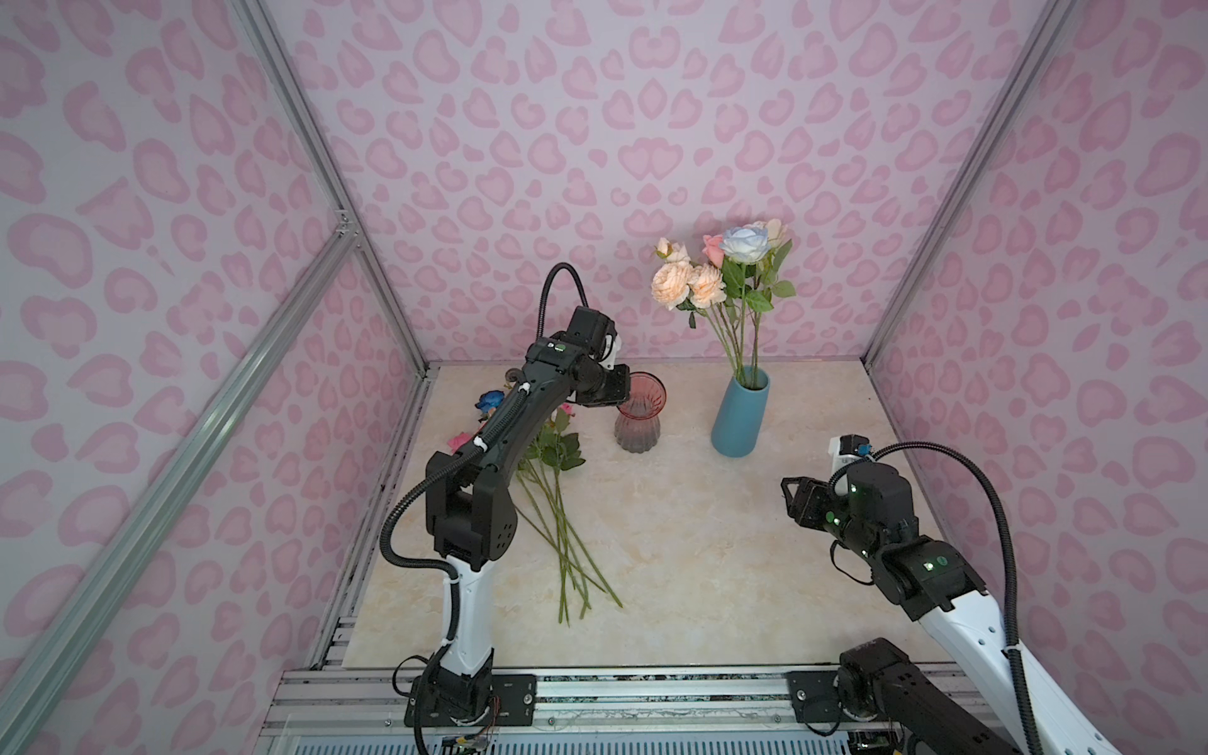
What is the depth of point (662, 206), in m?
0.957
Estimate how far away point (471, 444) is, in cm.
55.6
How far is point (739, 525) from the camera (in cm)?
94.5
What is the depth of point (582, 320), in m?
0.726
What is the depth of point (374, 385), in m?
1.070
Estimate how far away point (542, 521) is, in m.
0.936
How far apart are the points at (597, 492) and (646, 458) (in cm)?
13.3
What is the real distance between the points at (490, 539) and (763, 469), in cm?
68.0
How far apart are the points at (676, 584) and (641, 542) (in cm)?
10.1
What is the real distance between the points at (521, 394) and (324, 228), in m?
0.616
